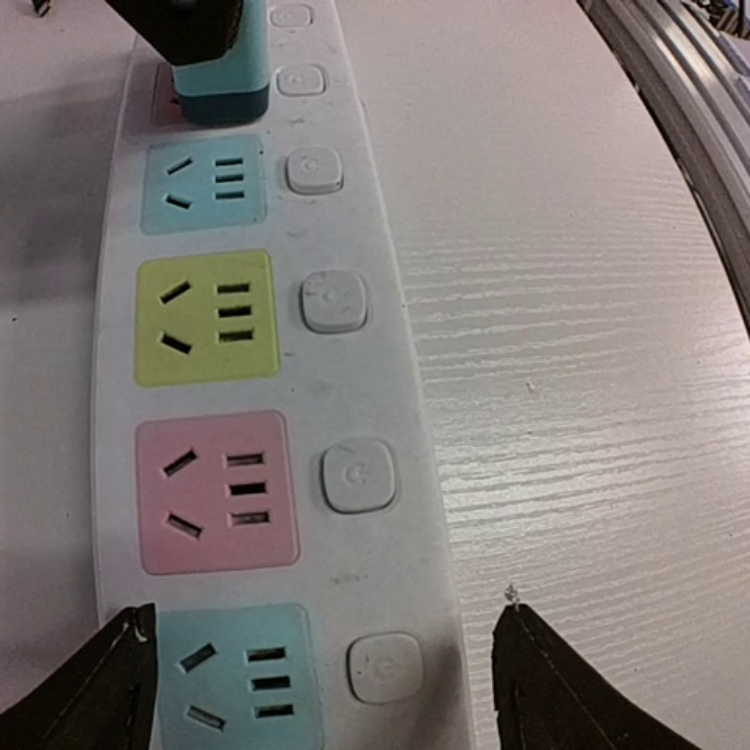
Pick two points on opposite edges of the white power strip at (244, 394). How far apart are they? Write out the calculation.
Physical size ~ 7.5 cm
Endpoints: (93, 417), (416, 370)
Apparent size = sqrt((416 - 93)**2 + (417 - 370)**2) = 326 px
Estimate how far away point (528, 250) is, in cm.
17.3
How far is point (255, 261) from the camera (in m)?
0.129
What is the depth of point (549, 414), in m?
0.152
